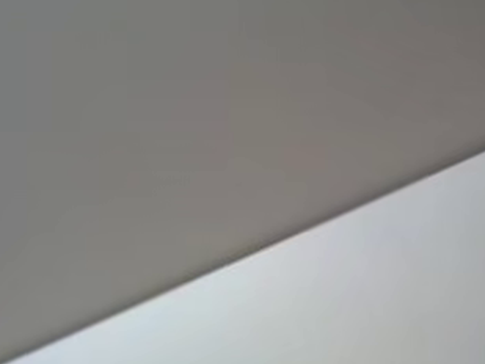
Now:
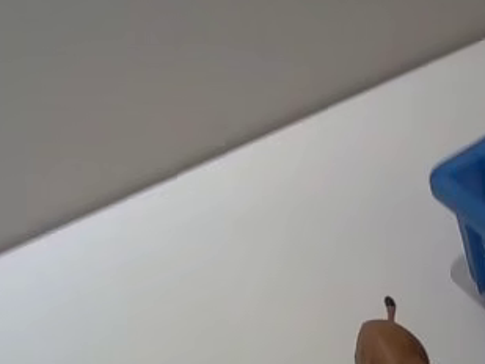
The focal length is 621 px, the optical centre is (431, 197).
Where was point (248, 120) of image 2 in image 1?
[363, 184]
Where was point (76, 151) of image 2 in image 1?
[220, 211]
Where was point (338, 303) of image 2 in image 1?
[439, 357]
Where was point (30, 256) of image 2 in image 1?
[181, 299]
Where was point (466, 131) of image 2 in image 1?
out of view
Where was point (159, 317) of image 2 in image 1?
[287, 360]
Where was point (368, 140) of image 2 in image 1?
[468, 206]
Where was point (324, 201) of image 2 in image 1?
[428, 262]
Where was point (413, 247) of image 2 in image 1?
out of view
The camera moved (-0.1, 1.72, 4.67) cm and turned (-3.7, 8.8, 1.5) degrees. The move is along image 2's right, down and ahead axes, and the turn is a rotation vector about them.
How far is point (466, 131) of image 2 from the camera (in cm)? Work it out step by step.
Same point in image 1: out of view, so can't triangulate
Depth by eye ≈ 44.4 cm
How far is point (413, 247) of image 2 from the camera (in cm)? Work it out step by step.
Same point in image 1: out of view, so can't triangulate
Depth by eye ≈ 36.0 cm
